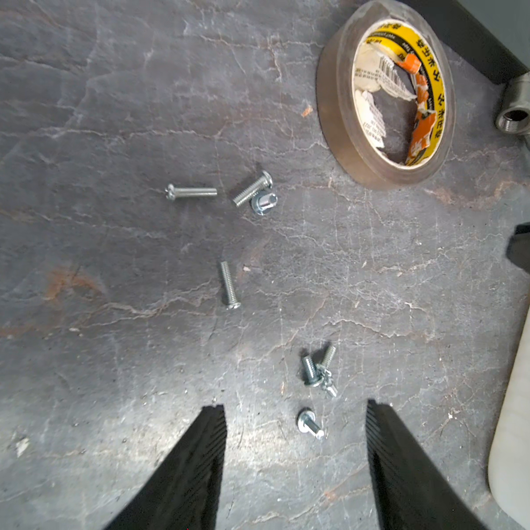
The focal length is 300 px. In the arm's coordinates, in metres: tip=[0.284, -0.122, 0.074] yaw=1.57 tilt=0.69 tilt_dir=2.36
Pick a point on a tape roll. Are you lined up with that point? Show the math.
Tape roll: at (386, 23)
Where the gripper would land if lowered vertically: (230, 365)
Gap right in the picture ≈ 0.085 m
Gap up in the picture ≈ 0.176 m
Picture right, in the arm's axes = (cos(yaw), sin(yaw)) = (cos(1.57), sin(1.57)) = (0.001, 1.000)
Picture up, in the arm's axes = (-sin(yaw), cos(yaw)) = (-1.000, 0.001)
Move = gap right × picture right + gap up × picture up = 0.085 × (0.001, 1.000) + 0.176 × (-1.000, 0.001) = (-0.176, 0.085) m
Target = tip + move = (0.284, -0.122) + (-0.176, 0.085) = (0.108, -0.037) m
Distance to move = √((-0.176)² + 0.085²) = 0.195 m
Lined up (within 0.02 m)? 0.195 ≥ 0.02, so no
